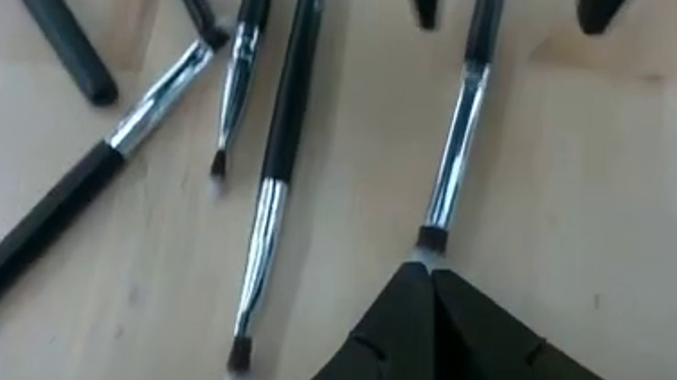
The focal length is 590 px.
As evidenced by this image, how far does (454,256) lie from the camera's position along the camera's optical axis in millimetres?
116

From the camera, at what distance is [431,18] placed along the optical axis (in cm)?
12.2

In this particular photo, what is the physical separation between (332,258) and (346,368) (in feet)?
0.160

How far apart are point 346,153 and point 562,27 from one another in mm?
63

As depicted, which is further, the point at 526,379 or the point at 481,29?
the point at 481,29

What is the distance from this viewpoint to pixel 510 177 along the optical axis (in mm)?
123

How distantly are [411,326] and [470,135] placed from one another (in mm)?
59

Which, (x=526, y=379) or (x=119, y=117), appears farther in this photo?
(x=119, y=117)

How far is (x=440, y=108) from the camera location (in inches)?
5.08

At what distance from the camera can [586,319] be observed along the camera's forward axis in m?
0.112

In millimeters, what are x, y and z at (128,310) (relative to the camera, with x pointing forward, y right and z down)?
(113, -39, 23)

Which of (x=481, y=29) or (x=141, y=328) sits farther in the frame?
(x=481, y=29)

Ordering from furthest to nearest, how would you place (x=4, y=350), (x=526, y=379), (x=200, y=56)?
(x=200, y=56), (x=4, y=350), (x=526, y=379)

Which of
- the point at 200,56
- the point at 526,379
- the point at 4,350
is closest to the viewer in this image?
the point at 526,379

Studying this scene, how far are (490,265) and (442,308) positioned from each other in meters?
0.033

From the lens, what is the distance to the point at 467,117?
128 mm

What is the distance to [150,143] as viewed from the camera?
0.125 meters

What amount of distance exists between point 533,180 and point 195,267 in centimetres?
7.2

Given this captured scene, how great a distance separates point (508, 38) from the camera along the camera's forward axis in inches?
5.37

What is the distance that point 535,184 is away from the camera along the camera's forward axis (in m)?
0.122

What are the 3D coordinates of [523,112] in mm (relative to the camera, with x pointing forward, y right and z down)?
(129, 42, -17)

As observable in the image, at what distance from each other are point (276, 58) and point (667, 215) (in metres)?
0.092

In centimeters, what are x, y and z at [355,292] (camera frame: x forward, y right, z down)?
(11.4, 0.4, 2.0)
